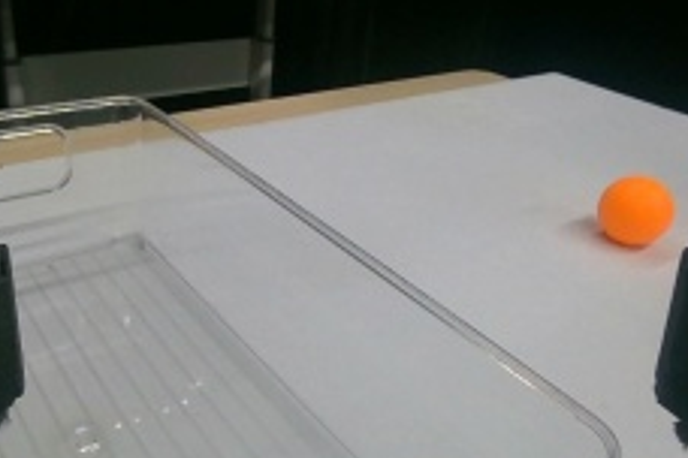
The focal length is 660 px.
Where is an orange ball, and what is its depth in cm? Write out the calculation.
Location: (638, 203)
Edges: (636, 176), (636, 245)
Span in pixels = 245 - 176 = 69 px
Physical span ~ 4.0 cm
Distance = focal length * physical span / span in pixels = 660 * 4.0 / 69 = 38.3 cm
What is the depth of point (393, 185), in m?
0.442
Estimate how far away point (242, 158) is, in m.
0.462
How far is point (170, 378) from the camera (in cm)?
26.2
